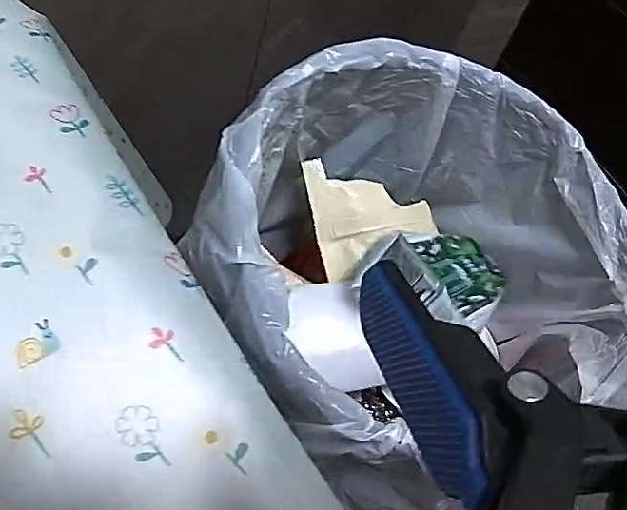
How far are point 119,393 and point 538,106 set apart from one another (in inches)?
11.58

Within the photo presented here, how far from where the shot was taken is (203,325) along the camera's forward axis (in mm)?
235

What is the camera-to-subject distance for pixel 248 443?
0.216m

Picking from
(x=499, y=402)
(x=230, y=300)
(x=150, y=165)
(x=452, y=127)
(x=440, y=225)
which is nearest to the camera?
(x=499, y=402)

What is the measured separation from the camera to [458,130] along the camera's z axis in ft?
1.269

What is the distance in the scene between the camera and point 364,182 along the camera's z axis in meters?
0.414

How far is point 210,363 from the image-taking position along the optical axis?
8.98 inches

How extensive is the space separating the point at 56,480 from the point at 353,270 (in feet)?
0.784

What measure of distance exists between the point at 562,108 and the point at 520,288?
70.2 cm

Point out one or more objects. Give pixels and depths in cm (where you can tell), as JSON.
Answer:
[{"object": "white foam block", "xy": [329, 335], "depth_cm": 31.9}, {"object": "green milk carton", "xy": [453, 268]}, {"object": "clear plastic bag", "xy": [572, 159]}]

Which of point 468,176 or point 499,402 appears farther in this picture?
point 468,176

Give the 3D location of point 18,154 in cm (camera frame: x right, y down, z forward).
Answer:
(-13.7, -4.4, 24.6)

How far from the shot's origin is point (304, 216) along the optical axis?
0.418 meters

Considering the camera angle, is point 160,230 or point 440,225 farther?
point 440,225

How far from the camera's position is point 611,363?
27.5cm

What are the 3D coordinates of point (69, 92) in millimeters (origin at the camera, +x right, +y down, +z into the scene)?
(-125, -82, 274)

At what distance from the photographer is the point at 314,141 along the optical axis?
37.6cm

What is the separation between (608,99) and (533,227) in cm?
64.8
